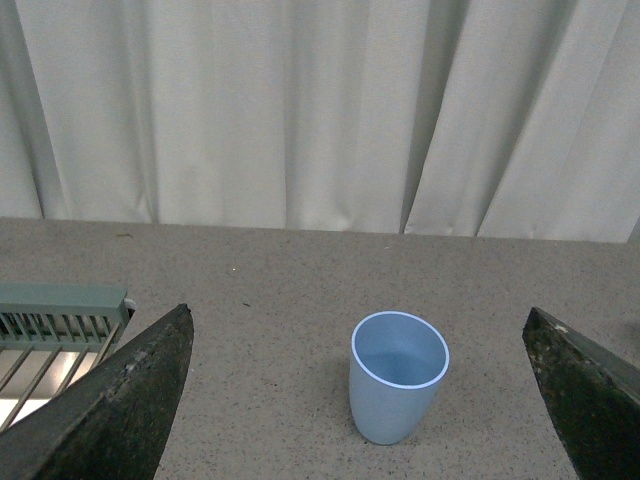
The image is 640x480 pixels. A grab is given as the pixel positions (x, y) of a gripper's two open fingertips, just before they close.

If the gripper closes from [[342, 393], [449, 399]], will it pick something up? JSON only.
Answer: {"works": true}

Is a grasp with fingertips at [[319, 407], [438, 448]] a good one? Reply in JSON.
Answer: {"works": false, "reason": "misses"}

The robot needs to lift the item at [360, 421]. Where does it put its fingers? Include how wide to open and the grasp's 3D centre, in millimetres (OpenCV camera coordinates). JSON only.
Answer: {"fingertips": [[343, 352], [448, 385]], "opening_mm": 90, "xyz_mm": [63, 103, 335]}

